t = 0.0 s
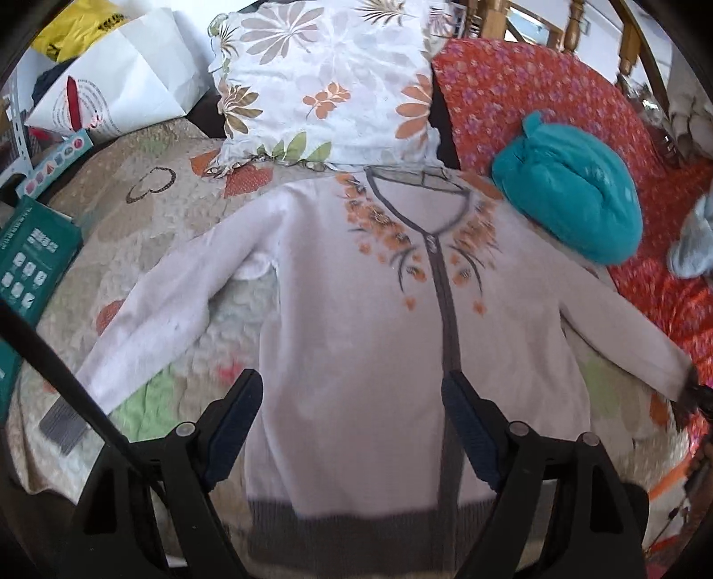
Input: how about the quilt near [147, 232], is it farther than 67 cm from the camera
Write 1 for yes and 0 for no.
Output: 0
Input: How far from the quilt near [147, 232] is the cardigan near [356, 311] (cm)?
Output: 33.1 cm
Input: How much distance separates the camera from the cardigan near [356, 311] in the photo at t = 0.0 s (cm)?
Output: 29.4 cm
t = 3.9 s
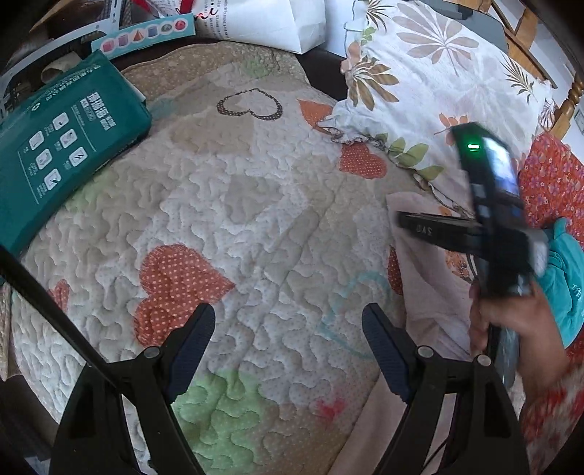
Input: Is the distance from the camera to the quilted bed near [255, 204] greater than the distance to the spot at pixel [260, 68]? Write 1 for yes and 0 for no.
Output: 0
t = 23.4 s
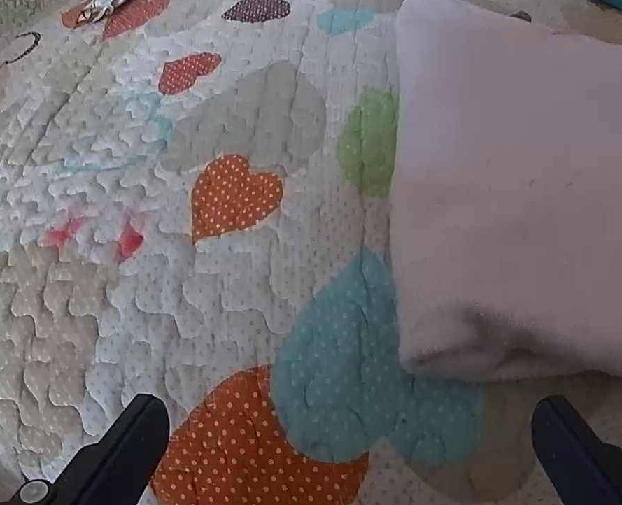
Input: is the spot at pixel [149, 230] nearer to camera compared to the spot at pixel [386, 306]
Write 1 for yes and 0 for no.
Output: 0
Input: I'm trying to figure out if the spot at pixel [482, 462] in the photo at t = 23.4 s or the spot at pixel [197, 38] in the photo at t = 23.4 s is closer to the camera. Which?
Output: the spot at pixel [482, 462] in the photo at t = 23.4 s
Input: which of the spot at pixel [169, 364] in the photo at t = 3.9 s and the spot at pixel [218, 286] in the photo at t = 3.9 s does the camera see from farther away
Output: the spot at pixel [218, 286] in the photo at t = 3.9 s
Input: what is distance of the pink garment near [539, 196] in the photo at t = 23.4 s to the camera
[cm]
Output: 15.6 cm
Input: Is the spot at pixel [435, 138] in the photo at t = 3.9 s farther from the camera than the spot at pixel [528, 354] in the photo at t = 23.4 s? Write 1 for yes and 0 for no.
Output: 1
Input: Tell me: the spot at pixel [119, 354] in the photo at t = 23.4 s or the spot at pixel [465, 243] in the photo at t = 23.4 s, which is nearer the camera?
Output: the spot at pixel [465, 243] in the photo at t = 23.4 s
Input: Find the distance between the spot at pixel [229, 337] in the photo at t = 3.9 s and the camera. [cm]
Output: 16.1 cm
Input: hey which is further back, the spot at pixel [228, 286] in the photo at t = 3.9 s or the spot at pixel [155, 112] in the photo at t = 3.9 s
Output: the spot at pixel [155, 112] in the photo at t = 3.9 s
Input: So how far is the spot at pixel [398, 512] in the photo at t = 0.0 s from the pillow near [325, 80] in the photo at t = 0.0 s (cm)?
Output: 59.2 cm
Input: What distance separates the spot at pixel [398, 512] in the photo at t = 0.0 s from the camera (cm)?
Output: 17.7 cm
